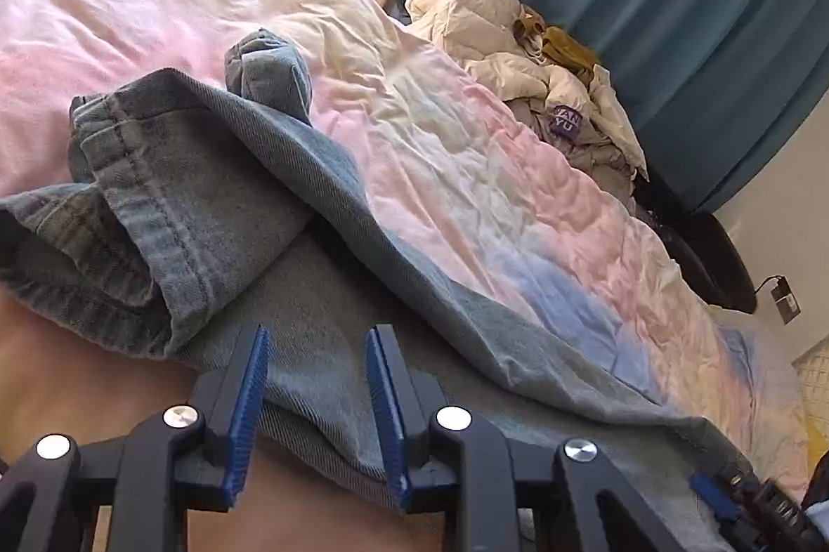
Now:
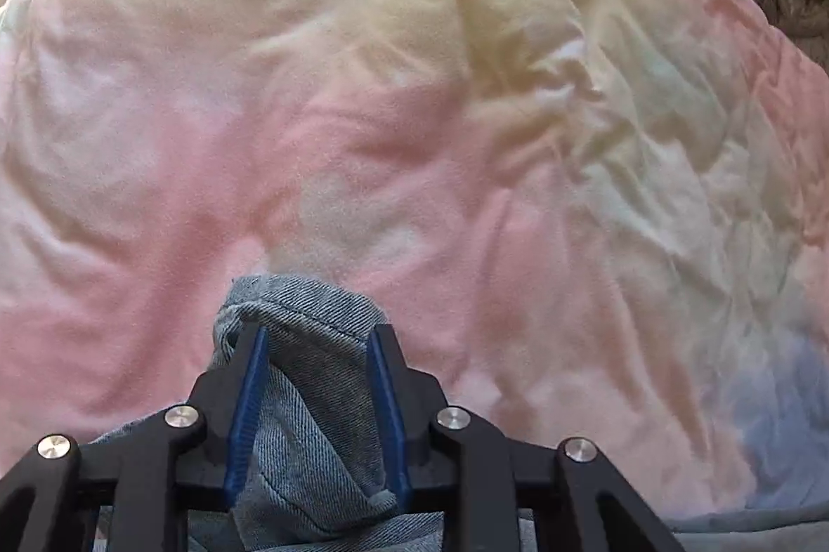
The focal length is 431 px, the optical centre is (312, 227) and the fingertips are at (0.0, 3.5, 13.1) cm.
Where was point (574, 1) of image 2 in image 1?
[382, 63]
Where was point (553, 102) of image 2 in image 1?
[364, 90]
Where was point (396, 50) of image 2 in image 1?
[294, 41]
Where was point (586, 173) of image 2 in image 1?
[379, 121]
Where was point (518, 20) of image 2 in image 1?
[352, 54]
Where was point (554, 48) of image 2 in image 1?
[368, 73]
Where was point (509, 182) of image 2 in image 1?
[338, 109]
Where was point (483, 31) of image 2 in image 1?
[334, 51]
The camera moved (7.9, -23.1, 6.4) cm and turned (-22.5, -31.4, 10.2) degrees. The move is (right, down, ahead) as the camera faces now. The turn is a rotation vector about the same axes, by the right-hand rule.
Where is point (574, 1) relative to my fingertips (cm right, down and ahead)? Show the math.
Match in image 1: (382, 63)
Lens distortion: too large to triangulate
Depth by eye ≈ 19.9 cm
Right of the camera ≈ 15.8 cm
Down from the camera ≈ -13.7 cm
Offset = (right, down, depth) - fingertips = (15.8, -13.7, 19.9) - (0.0, 3.5, 13.1) = (15.8, -17.2, 6.8) cm
Would closing now pinch that exact spot? no
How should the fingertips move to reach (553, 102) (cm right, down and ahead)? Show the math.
Match in image 1: (364, 90)
Lens distortion: large, but it mostly cancels out here
With the camera's turn undone = (364, 90) rotated by (22.5, 31.4, -10.2) degrees = (653, -266)
Shift in y = -266 - 102 = -368 px
Pixels from centre = -266 - 227 = -493 px
Depth = (focal length · move down - pixels from centre · move ahead) / shift = (431 · (-23.1) - (-493) · 6.4) / (-368) = (-9956.1 - (-3155.2)) / (-368) = -6800.9 / (-368) = 18.5 cm
Right of the camera ≈ 12.1 cm
Down from the camera ≈ -6.3 cm
Offset = (right, down, depth) - fingertips = (12.1, -6.3, 18.5) - (0.0, 3.5, 13.1) = (12.1, -9.8, 5.4) cm
Would closing now pinch that exact spot? no
